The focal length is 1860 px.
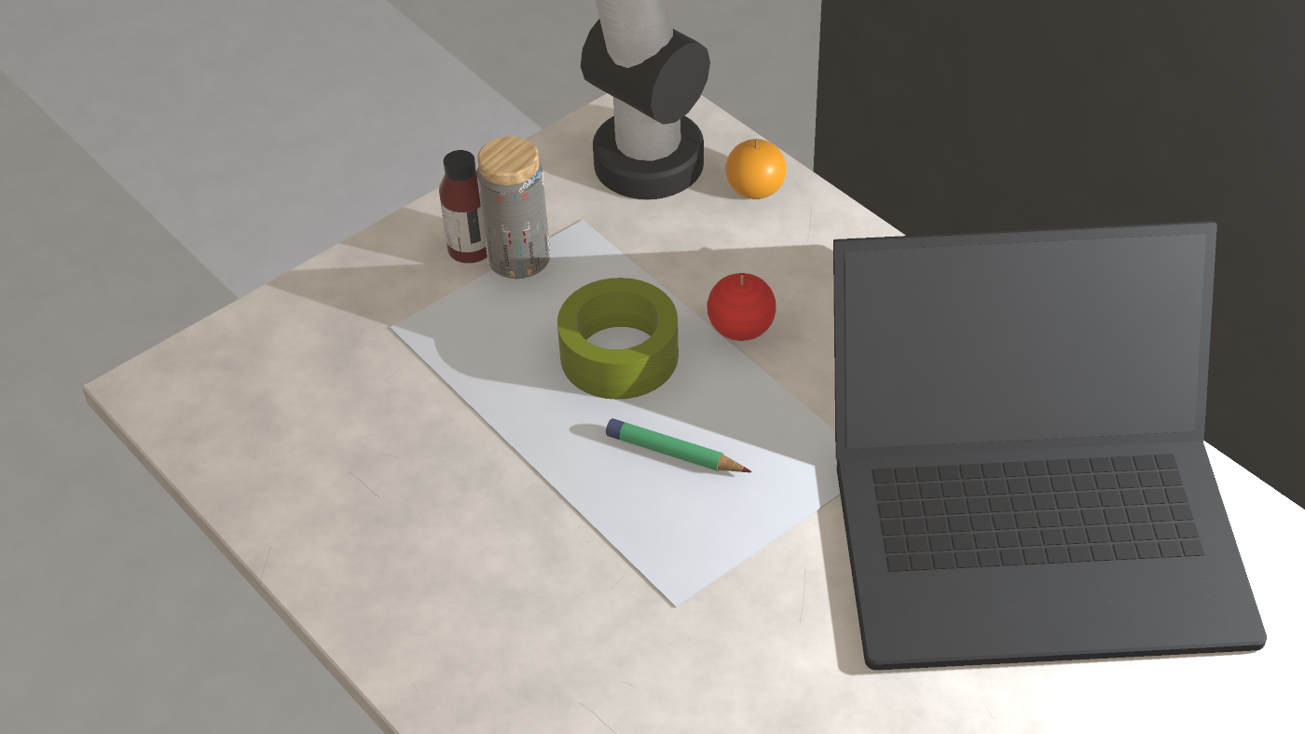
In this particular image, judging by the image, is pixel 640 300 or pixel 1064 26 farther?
pixel 1064 26

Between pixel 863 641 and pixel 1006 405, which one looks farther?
pixel 1006 405

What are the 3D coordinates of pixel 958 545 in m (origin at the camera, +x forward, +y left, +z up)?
(1.560, -0.257, -0.150)

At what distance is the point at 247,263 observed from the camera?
278.1 cm

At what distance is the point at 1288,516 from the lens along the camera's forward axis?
159.0cm

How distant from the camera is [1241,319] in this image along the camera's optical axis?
6.317 ft

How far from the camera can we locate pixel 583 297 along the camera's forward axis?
67.91 inches

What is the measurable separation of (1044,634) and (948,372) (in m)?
0.245

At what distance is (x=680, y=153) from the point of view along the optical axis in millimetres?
1885

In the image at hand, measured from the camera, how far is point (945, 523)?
1577 mm

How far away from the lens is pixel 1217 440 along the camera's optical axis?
80.69 inches

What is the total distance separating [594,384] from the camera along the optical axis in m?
1.693

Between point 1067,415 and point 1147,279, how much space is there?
5.40 inches

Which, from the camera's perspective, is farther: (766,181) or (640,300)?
(766,181)

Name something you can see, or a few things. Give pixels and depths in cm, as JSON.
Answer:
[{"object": "laptop", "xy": [1033, 447], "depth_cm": 163.1}, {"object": "bottle", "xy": [462, 208], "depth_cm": 178.0}]

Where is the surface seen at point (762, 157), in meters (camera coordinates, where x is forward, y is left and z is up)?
(1.847, -0.109, 0.208)

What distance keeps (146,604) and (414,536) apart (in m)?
0.883

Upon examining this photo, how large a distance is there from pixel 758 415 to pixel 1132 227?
36.8 centimetres
